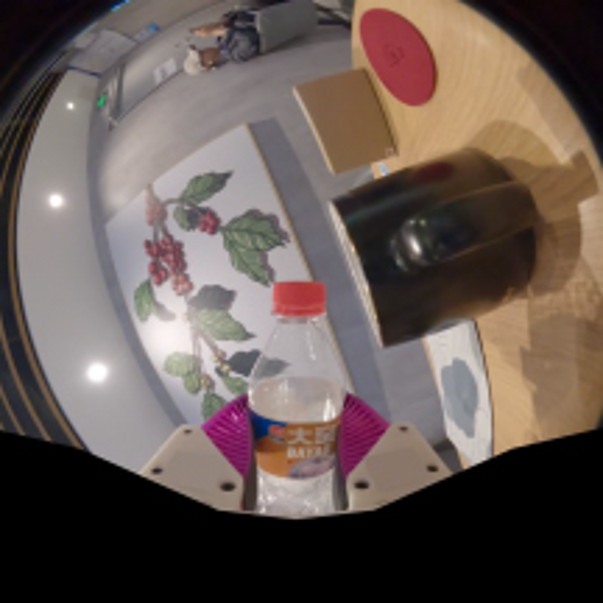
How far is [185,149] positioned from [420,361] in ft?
5.990

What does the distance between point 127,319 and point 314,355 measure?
5.918 feet

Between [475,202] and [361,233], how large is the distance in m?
0.058

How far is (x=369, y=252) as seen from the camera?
0.307 feet

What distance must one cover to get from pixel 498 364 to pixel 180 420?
1954 millimetres

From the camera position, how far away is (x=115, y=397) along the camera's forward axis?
119.0cm

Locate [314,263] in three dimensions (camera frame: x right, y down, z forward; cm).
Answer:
(6.1, -18.1, 116.6)

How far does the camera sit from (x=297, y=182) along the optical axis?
3.570 ft

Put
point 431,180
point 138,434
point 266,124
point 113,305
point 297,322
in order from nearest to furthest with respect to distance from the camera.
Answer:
point 431,180 < point 297,322 < point 266,124 < point 138,434 < point 113,305

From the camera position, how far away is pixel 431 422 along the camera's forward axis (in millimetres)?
1291

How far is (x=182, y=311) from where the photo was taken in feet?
4.224

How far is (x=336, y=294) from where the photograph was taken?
118.8 cm

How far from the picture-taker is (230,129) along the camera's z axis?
1063 mm

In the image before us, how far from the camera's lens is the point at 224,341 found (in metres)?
1.284

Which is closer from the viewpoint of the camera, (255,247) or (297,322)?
(297,322)

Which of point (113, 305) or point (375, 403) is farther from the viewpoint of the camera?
point (113, 305)

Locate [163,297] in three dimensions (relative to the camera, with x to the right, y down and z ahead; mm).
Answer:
(-822, -23, 1292)

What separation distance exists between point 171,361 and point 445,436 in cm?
195.3

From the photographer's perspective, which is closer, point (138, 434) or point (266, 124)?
point (266, 124)

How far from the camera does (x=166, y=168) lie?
115.8 centimetres

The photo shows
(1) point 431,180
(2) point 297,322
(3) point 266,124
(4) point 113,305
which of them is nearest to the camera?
(1) point 431,180

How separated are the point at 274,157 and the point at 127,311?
140.0cm

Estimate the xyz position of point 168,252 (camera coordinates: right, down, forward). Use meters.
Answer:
(-0.753, -0.277, 1.226)
